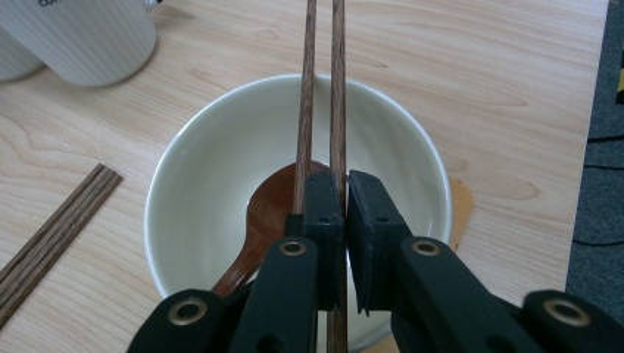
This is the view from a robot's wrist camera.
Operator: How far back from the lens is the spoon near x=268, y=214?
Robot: From the lens, the spoon near x=268, y=214 is about 6.0 inches away.
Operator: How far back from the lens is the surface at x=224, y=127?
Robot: From the lens, the surface at x=224, y=127 is about 6.1 inches away.
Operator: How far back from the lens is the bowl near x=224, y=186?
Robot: From the lens, the bowl near x=224, y=186 is about 6.6 inches away.
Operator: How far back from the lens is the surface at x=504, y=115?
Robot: From the lens, the surface at x=504, y=115 is about 8.3 inches away.
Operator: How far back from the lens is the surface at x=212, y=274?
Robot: From the lens, the surface at x=212, y=274 is about 5.9 inches away.
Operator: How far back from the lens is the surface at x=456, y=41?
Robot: From the lens, the surface at x=456, y=41 is about 9.5 inches away.
